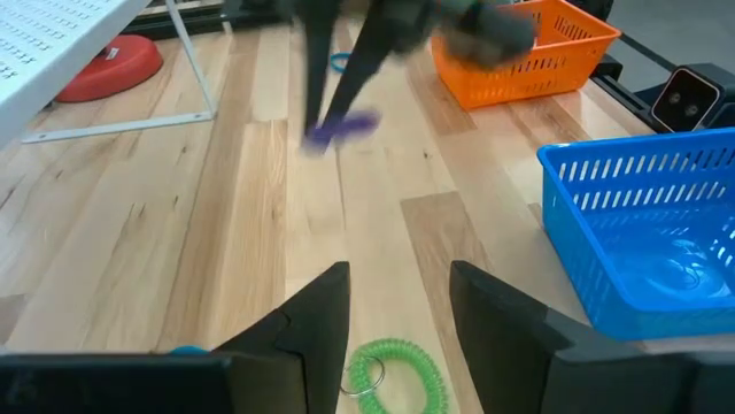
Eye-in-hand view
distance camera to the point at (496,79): 341 millimeters.
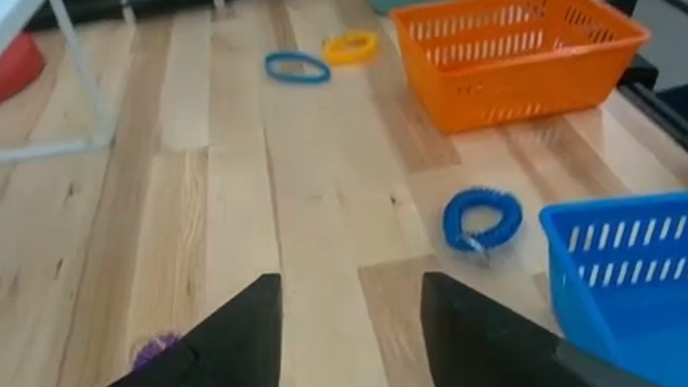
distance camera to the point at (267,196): 350 millimeters.
